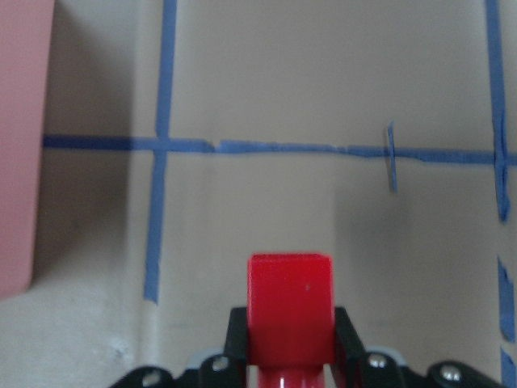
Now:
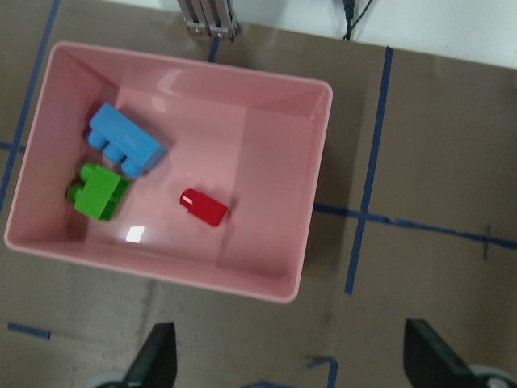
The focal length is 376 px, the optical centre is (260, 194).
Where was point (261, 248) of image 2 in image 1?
out of view
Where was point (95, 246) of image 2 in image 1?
out of view
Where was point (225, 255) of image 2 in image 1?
out of view
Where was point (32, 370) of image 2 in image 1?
out of view
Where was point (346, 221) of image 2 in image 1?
[131, 160]
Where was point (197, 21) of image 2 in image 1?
out of view
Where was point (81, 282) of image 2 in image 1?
out of view
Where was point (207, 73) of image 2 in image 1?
out of view
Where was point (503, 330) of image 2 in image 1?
[448, 314]
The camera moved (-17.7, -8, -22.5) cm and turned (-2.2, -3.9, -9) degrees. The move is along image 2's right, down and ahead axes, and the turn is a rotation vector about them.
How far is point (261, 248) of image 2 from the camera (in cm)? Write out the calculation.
Same point in image 1: out of view, so can't triangulate
Depth: about 48.8 cm
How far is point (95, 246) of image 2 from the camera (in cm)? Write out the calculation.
Same point in image 1: out of view, so can't triangulate
Depth: about 49.2 cm
